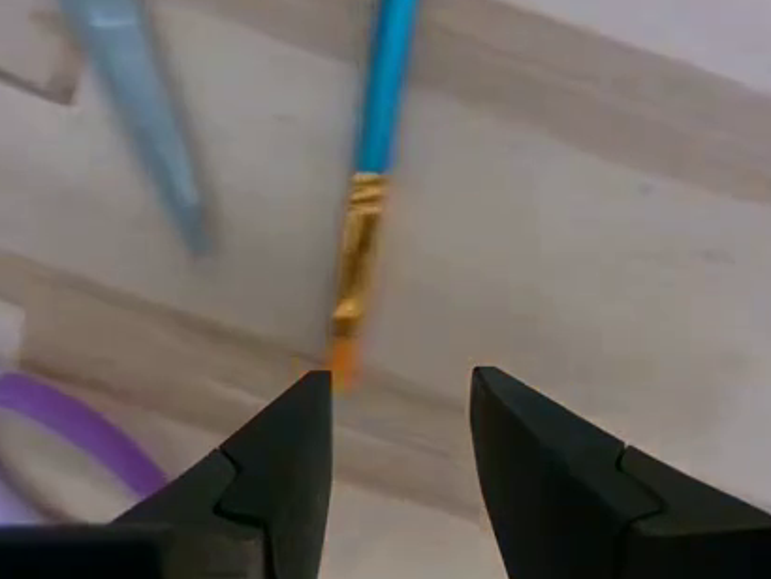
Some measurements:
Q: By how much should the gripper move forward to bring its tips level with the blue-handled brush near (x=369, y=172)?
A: about 0.8 inches
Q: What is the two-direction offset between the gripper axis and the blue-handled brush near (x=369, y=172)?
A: 0.3 inches to the left / 1.5 inches up
